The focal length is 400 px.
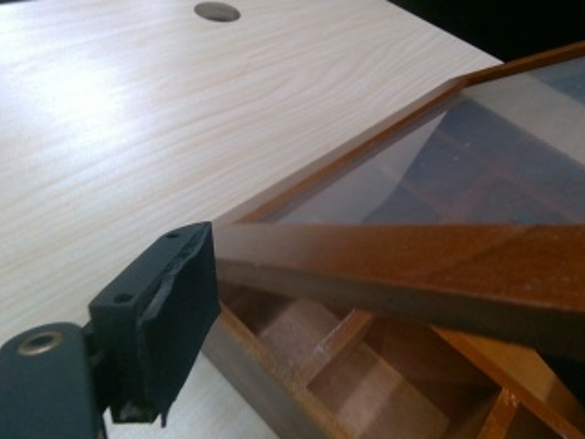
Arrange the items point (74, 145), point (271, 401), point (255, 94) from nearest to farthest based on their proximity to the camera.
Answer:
point (271, 401) → point (74, 145) → point (255, 94)

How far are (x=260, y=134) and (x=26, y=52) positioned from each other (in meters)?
0.207

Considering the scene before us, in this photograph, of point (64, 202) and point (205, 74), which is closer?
point (64, 202)

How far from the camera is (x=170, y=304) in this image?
2.80 inches

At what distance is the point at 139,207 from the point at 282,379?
156 millimetres

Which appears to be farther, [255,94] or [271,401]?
[255,94]

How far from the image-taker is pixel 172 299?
71 millimetres

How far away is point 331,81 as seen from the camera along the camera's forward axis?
386mm

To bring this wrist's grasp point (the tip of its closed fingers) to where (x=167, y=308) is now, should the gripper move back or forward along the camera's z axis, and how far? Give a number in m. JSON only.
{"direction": "back", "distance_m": 0.043}

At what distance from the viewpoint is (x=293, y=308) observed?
0.216 metres

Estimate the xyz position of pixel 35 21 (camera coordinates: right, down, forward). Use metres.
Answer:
(-0.231, -0.179, 0.374)

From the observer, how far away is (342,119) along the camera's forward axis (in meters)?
0.346

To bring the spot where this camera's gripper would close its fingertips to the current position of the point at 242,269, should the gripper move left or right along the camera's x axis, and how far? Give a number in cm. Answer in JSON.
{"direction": "left", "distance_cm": 3.3}

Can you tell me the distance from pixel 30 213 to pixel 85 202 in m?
0.028

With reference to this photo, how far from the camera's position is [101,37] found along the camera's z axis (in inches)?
14.72

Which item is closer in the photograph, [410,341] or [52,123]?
[410,341]

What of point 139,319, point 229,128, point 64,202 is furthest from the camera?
point 229,128

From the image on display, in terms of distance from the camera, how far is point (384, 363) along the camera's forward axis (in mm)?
202

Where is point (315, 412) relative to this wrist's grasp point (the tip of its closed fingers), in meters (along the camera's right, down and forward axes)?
(-0.010, 0.060, 0.025)

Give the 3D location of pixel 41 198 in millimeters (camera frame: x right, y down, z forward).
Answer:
(-149, -13, 247)

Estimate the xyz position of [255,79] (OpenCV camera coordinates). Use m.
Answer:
(-0.034, -0.128, 0.368)

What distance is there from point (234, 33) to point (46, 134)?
221mm

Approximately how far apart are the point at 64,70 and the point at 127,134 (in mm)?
96

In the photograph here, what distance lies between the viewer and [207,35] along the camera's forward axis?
0.407 metres

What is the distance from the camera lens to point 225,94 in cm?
34.5

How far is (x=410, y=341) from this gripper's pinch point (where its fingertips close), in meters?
0.109

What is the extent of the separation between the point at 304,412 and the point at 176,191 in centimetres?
17.2
